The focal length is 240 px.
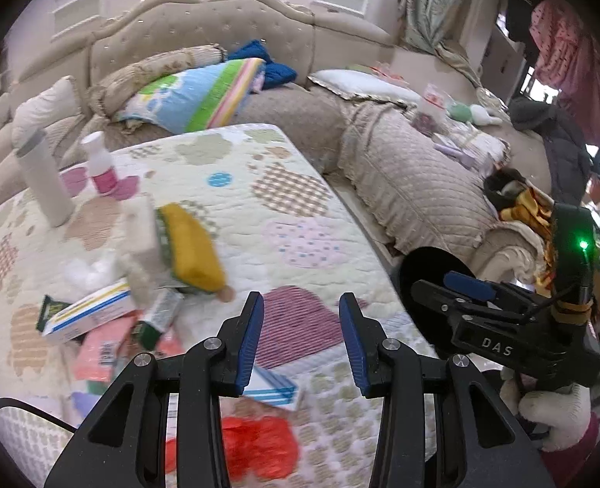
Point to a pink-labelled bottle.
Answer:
(99, 163)

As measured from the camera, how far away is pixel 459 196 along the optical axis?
69.1cm

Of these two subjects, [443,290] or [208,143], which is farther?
[208,143]

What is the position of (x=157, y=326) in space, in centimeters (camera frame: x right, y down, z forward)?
(-13.6, 7.9, 18.9)

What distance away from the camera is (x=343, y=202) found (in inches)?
46.68

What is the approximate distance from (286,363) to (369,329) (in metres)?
0.157

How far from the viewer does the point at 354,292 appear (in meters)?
0.277

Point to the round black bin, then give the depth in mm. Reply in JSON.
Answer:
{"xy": [432, 268], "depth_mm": 390}

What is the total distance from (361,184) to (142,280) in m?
1.064

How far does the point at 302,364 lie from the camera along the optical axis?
21.7 centimetres

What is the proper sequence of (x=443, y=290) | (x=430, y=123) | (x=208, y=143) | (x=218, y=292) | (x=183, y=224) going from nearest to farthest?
(x=443, y=290)
(x=183, y=224)
(x=218, y=292)
(x=208, y=143)
(x=430, y=123)

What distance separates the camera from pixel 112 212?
11.40 inches

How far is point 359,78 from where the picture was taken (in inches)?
47.65

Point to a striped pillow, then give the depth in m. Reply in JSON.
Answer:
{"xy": [203, 93], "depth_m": 0.763}

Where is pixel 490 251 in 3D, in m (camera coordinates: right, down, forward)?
(0.610, 0.025, 0.589)

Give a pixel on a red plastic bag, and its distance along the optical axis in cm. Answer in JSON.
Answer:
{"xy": [261, 443], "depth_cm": 13.0}

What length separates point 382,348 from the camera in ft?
0.248

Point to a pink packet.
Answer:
(102, 350)

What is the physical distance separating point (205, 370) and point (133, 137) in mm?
1020

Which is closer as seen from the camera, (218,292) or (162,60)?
(218,292)

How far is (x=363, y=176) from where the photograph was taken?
3.607 ft

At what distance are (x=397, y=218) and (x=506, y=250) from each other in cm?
47.8

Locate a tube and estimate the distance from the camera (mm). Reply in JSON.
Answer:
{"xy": [160, 315], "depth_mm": 197}
